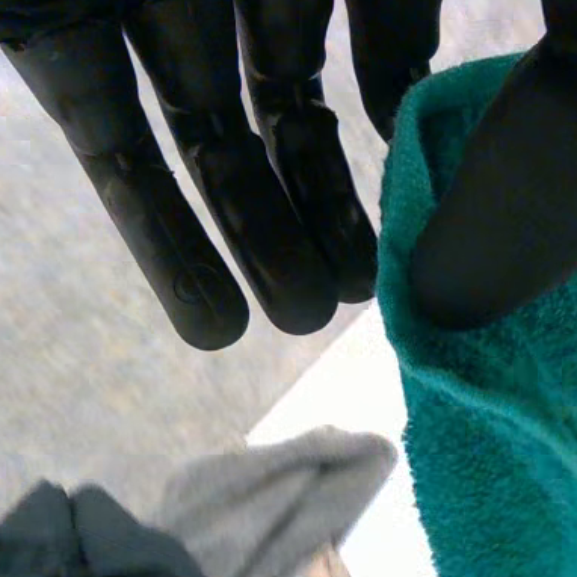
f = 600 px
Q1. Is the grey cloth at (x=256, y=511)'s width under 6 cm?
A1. No.

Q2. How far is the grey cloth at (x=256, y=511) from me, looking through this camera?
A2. 42.6 cm.

